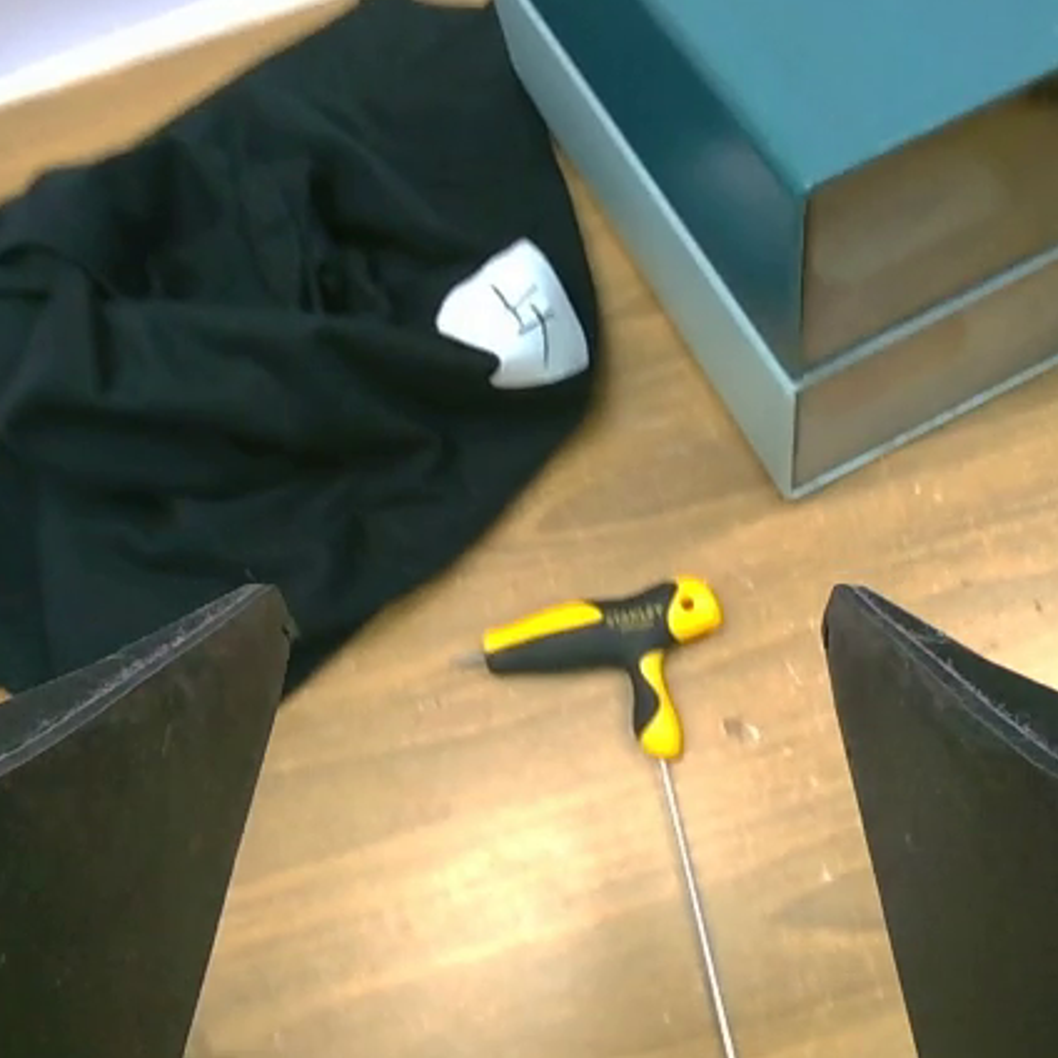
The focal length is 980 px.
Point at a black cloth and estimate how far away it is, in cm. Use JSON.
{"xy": [225, 397], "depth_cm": 30.5}
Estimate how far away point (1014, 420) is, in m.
0.337
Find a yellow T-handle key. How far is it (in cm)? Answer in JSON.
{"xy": [580, 635], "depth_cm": 31.6}
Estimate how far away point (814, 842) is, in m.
0.294
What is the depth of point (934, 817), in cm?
10.3
